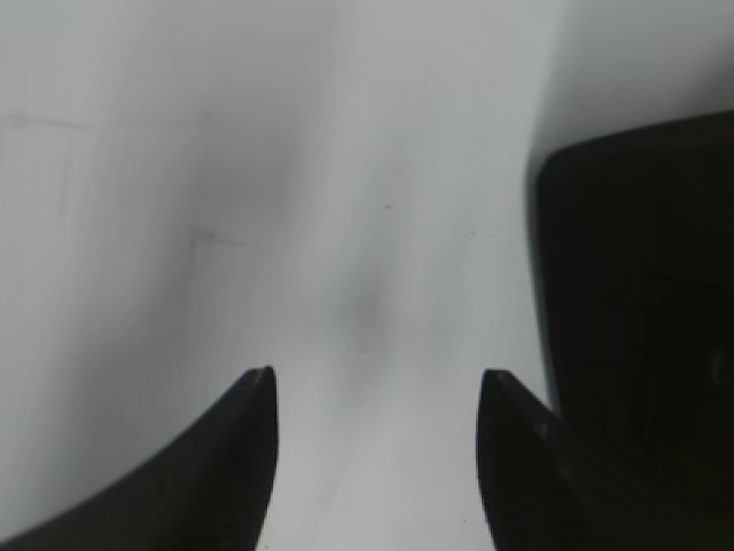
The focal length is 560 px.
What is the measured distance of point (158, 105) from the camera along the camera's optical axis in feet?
0.76

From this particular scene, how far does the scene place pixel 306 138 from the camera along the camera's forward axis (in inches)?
9.42

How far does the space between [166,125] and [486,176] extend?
0.14 m

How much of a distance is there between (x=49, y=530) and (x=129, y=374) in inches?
7.22

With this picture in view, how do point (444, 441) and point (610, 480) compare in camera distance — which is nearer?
point (610, 480)

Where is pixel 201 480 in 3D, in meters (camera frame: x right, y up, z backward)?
(-0.022, -0.030, -0.077)

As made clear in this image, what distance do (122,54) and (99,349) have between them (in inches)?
4.73

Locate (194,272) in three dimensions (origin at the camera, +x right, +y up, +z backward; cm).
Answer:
(-7.2, -0.7, -23.7)

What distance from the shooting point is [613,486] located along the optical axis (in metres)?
0.08

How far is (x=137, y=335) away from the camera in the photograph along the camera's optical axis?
23.6 cm

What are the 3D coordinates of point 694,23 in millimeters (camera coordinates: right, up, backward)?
(146, 104, -254)

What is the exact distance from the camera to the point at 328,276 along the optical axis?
0.796 ft

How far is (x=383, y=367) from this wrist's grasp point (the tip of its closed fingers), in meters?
0.13

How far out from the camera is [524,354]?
250 millimetres

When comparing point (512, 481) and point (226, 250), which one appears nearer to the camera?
point (512, 481)

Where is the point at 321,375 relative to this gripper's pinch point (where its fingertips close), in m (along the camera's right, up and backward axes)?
(-0.022, -0.020, -0.123)

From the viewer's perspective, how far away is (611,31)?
0.25 metres

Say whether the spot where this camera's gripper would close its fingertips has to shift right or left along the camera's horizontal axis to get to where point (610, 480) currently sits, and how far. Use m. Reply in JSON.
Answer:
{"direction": "right", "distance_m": 0.031}

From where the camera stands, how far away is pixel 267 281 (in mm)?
240

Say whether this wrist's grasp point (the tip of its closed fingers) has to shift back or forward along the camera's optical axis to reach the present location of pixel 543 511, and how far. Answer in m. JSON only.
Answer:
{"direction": "back", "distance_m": 0.039}

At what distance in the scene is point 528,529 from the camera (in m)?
0.09

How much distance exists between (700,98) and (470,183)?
111 mm

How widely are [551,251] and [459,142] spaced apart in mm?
62

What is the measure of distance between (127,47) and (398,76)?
0.362 ft
